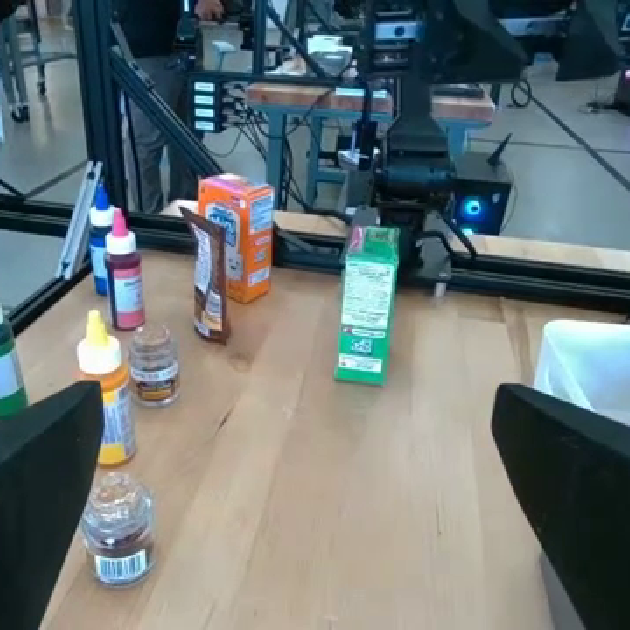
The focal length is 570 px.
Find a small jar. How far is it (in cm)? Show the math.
Pixel: (119, 539)
Edges: (114, 473), (120, 584)
Span in pixels = √((120 - 114)² + (584 - 473)²) = 111 px
Real span ≈ 6.3 cm
Depth = focal length · real span / span in pixels = 570 · 6.3 / 111 = 32.4 cm
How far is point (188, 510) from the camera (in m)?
0.38
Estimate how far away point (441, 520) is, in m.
0.37
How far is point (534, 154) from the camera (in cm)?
425.8
